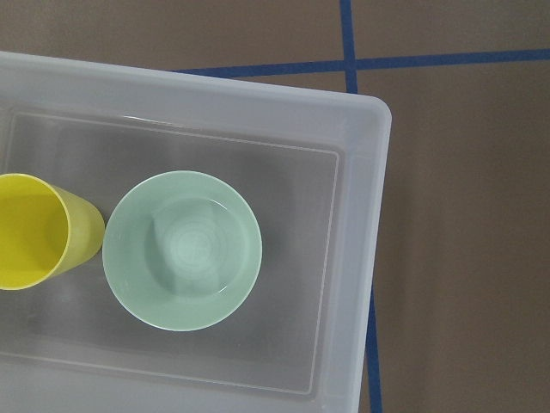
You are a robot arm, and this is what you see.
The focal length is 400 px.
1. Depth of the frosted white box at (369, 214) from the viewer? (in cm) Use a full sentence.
The camera sees the frosted white box at (369, 214) at a depth of 25.6 centimeters.
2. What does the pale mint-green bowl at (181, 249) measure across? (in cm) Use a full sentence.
The pale mint-green bowl at (181, 249) is roughly 11.9 centimeters across.
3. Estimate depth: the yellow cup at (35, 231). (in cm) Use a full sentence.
The z-distance from the camera to the yellow cup at (35, 231) is 32.7 centimeters.
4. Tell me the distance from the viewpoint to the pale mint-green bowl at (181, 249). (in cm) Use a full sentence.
In camera coordinates, the pale mint-green bowl at (181, 249) has a depth of 34.6 centimeters.
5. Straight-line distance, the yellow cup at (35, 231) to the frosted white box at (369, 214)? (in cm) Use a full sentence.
The distance separating the yellow cup at (35, 231) and the frosted white box at (369, 214) is roughly 26.7 centimeters.
